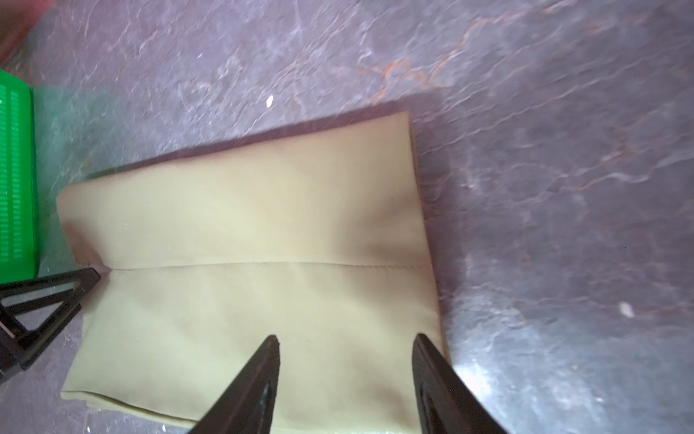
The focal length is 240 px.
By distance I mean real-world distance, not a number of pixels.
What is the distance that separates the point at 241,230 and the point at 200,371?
10.8 cm

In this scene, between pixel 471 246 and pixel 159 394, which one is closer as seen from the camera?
pixel 471 246

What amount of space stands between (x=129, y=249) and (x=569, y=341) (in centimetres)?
34.4

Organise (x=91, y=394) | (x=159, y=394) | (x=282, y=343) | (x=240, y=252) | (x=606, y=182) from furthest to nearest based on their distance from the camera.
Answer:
1. (x=91, y=394)
2. (x=159, y=394)
3. (x=240, y=252)
4. (x=282, y=343)
5. (x=606, y=182)

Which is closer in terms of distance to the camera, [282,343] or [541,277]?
[541,277]

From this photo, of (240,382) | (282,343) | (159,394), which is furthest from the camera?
(159,394)

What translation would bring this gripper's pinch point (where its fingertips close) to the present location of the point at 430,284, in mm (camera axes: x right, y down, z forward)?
(51, -12, 44)

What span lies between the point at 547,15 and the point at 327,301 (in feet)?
0.605

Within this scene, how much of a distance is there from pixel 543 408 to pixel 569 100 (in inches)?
5.50

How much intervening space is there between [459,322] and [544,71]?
12.8 cm

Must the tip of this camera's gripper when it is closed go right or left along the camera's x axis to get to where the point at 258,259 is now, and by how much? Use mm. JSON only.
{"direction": "left", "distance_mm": 58}

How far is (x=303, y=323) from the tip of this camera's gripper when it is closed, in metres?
0.067

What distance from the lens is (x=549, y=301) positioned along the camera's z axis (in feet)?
0.388

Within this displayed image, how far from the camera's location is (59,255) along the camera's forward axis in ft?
1.090

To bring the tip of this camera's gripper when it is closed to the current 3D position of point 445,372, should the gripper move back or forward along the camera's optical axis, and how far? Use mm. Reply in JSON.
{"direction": "back", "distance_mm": 23}

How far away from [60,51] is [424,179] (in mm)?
534

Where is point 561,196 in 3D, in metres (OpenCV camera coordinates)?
(0.105, -0.006, 0.117)

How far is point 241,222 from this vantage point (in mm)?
180

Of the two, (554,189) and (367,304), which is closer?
(554,189)

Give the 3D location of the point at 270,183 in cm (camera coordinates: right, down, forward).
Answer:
(-5.1, -1.8, 17.2)

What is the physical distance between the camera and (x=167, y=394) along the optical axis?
0.671 ft

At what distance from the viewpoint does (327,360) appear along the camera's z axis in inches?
5.95

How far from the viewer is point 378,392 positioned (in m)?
0.144

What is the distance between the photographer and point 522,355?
0.400ft

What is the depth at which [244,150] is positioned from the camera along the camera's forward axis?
0.618ft

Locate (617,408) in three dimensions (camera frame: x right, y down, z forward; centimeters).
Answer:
(12.2, 8.2, 10.8)

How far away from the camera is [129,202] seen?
24.0 cm
